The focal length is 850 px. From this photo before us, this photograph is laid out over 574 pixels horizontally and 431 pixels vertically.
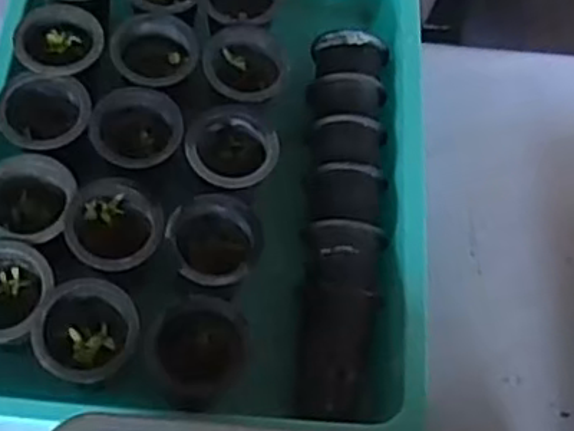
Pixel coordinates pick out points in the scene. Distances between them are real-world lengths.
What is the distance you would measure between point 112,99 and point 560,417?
322 millimetres

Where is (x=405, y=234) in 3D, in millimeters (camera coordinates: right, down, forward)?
(69, 11, 502)

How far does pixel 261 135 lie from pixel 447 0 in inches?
30.06

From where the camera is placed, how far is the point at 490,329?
0.535 metres

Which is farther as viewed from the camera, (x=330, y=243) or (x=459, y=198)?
(x=459, y=198)

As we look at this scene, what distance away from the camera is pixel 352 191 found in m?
0.504

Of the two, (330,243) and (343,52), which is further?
(343,52)

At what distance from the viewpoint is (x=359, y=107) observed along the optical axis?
1.786ft

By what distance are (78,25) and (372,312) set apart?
247 millimetres

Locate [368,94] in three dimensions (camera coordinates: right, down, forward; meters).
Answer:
(0.052, -0.078, 0.544)

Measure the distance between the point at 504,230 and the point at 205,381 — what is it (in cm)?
22.9

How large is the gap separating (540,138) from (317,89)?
0.158 m

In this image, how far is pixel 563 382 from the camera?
526 millimetres

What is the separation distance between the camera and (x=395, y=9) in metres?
0.584

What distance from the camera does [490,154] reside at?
0.576m

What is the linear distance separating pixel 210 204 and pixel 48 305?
0.335 ft

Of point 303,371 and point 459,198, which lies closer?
point 303,371

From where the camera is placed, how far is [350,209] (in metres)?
0.501

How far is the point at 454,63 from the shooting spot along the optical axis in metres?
0.588

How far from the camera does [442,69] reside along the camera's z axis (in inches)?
23.03

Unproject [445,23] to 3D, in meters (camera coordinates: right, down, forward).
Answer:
(0.221, -0.269, 1.184)
